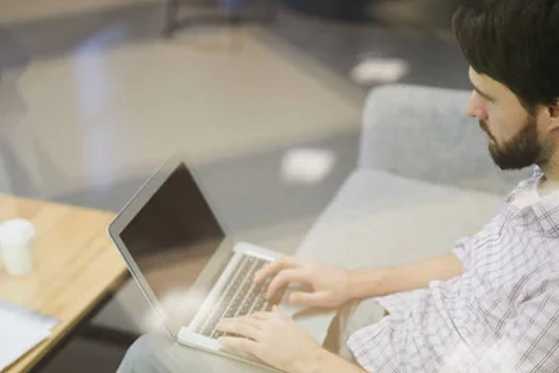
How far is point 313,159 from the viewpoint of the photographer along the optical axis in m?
2.99

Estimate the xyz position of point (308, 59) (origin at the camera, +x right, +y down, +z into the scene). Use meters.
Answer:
(0.13, -0.57, 3.75)

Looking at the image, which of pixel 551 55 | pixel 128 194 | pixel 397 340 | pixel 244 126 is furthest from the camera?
pixel 244 126

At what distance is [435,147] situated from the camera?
6.90 feet

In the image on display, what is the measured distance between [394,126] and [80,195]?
115cm

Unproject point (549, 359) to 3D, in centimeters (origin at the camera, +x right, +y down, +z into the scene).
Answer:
(35, 22, 108)

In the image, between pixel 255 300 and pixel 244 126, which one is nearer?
pixel 255 300

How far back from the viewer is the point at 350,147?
3.06 m

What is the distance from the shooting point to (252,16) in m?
4.19

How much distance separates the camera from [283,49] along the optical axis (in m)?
3.85

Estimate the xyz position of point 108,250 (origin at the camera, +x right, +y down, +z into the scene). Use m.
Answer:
(-0.37, 0.14, 1.78)

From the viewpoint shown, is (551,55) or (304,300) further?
(304,300)

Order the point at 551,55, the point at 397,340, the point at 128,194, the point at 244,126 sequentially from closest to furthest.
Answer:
the point at 551,55, the point at 397,340, the point at 128,194, the point at 244,126

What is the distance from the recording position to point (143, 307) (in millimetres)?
2009

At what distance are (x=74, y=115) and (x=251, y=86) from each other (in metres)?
0.76

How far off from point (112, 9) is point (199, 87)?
1.02 meters

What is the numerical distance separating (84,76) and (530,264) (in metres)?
2.73

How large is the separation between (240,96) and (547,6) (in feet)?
7.59

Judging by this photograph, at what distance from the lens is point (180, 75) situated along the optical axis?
11.8 feet

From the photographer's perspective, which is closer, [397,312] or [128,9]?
[397,312]

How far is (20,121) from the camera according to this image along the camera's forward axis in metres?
3.14

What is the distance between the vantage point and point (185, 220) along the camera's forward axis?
1625 millimetres

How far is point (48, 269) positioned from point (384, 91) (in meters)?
0.96
